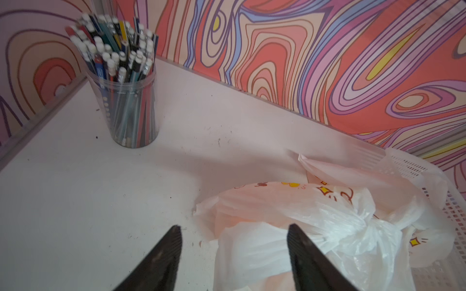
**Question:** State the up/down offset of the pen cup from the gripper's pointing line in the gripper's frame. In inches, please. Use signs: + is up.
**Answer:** 1.5

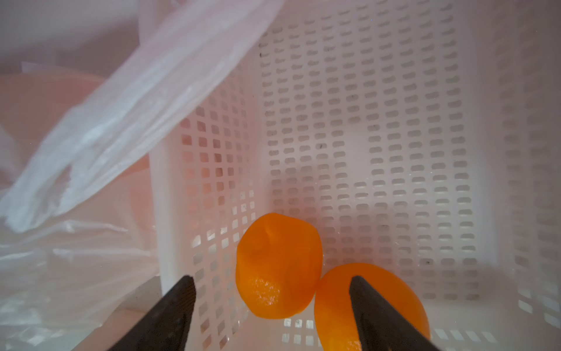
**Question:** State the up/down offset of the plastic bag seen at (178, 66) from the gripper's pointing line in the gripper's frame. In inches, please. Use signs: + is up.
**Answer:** 3.5

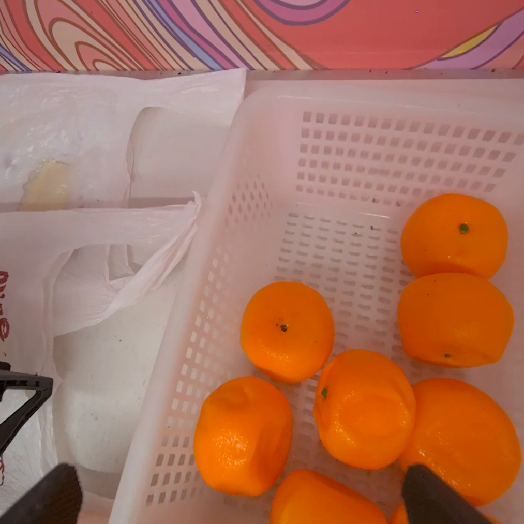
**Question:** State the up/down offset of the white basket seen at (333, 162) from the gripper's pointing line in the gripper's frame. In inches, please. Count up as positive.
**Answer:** 1.6

